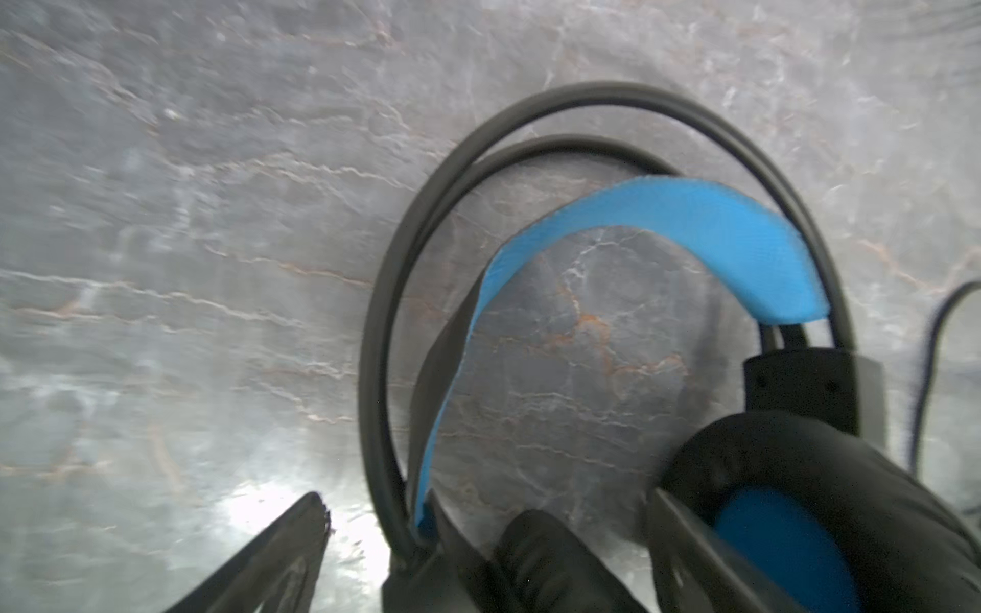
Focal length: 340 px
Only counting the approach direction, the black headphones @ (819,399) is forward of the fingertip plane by 3.6cm.
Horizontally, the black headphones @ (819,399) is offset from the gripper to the right.
